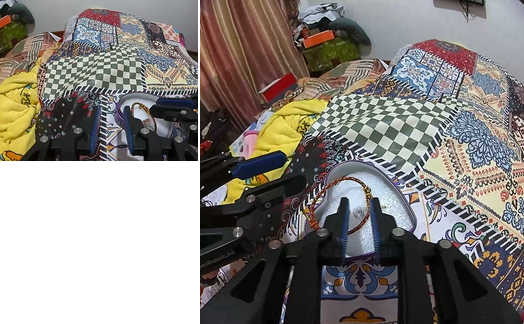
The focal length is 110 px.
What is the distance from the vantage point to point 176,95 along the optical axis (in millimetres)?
209

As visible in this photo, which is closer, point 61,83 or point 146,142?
point 146,142

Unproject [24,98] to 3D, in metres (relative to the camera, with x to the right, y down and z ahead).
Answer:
(-0.223, 0.051, 0.278)

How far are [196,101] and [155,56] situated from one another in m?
0.213

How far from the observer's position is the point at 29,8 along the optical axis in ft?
3.514

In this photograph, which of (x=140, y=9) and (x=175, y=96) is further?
(x=140, y=9)

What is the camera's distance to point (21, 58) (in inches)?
26.14

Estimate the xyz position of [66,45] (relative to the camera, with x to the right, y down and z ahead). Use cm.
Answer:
(-12.8, -13.7, 41.7)

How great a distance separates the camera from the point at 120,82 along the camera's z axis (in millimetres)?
228

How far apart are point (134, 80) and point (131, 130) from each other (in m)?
0.167

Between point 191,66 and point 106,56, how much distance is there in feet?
1.091

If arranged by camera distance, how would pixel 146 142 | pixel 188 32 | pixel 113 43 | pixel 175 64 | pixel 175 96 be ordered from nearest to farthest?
pixel 146 142 < pixel 175 96 < pixel 175 64 < pixel 113 43 < pixel 188 32

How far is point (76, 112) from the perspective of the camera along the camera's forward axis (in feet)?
0.606

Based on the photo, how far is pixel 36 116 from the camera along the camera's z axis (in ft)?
0.888

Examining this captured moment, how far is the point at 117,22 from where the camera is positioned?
59.2 centimetres

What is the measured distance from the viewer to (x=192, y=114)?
8.2cm

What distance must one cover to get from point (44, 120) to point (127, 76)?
202 millimetres

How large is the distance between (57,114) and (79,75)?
0.101 m

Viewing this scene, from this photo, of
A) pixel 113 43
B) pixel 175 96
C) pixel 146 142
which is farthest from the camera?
pixel 113 43

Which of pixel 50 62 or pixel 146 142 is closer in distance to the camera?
pixel 146 142

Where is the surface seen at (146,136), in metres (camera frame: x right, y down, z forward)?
(0.033, 0.040, 0.068)

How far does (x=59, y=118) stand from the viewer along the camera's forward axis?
7.84 inches

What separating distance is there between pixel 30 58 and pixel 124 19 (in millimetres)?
679
